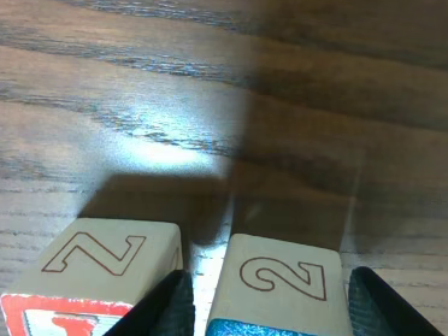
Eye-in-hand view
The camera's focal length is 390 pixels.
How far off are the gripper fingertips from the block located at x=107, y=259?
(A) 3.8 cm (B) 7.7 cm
(A) 3.8 cm
